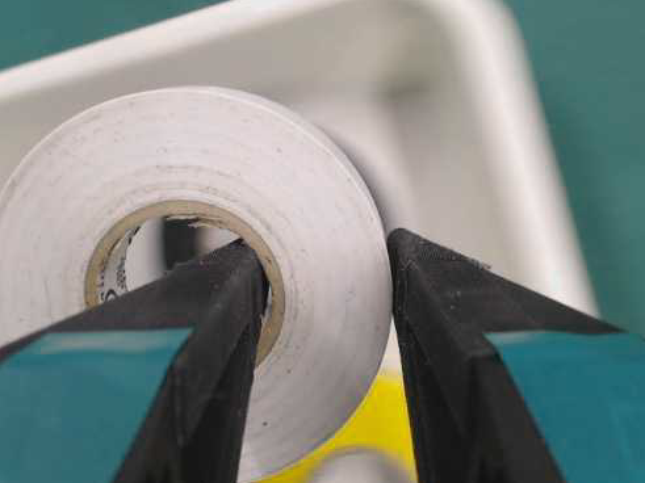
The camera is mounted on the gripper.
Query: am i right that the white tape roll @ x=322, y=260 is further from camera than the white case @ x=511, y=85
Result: No.
